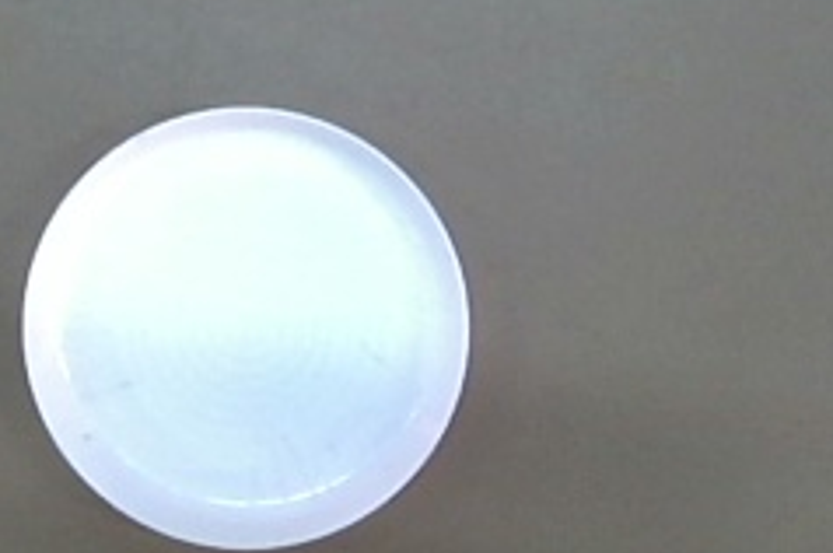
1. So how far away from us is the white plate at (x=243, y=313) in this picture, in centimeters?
57.7 centimeters
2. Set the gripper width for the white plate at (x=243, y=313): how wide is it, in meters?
0.186 meters
